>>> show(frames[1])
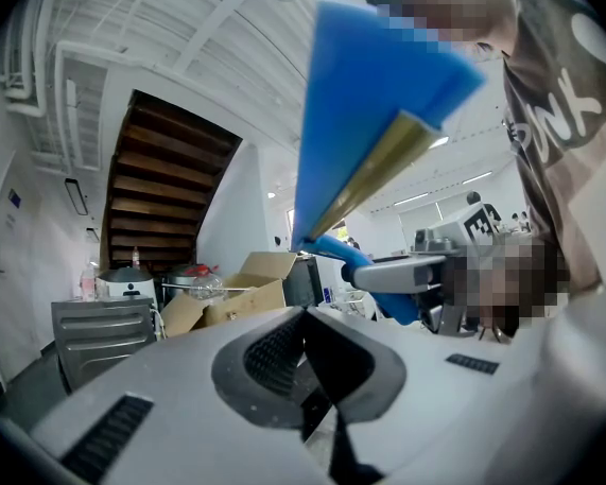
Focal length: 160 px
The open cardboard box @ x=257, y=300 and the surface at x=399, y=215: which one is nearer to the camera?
the open cardboard box @ x=257, y=300
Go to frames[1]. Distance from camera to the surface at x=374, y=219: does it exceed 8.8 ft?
yep
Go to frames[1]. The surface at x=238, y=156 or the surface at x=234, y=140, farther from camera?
the surface at x=238, y=156
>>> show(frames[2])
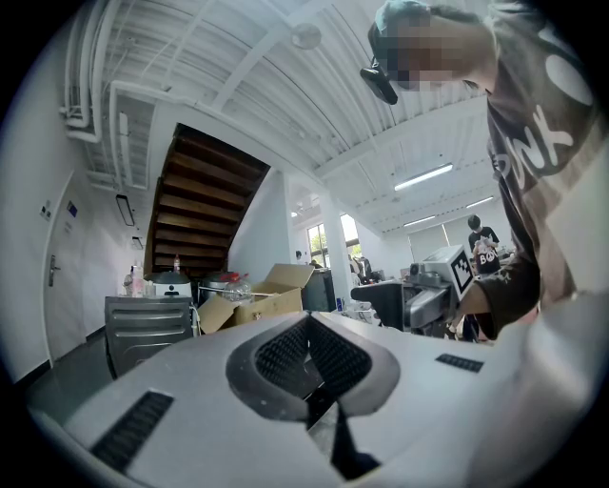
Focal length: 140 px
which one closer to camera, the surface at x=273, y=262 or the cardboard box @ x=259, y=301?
the cardboard box @ x=259, y=301
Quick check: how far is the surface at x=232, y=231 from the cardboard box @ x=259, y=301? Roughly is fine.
6 ft
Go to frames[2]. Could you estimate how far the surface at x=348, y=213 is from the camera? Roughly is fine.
11 ft
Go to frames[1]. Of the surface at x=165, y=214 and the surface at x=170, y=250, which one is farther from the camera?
the surface at x=170, y=250
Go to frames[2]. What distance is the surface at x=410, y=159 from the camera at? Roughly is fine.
7 ft
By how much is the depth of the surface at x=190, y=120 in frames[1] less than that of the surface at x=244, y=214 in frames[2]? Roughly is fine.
3 ft
